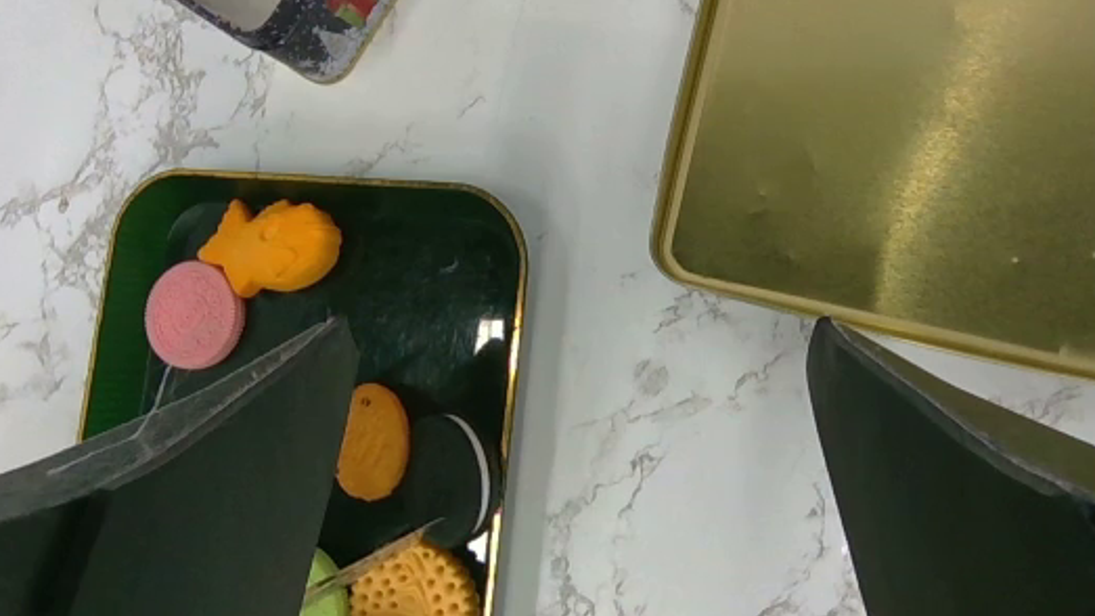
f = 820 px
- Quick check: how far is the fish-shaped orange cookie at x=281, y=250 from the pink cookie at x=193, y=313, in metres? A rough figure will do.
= 0.05
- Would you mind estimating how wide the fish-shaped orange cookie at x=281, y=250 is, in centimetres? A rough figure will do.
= 3
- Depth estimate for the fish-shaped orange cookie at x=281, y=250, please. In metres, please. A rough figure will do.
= 0.32
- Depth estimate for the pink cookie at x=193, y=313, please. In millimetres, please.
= 335
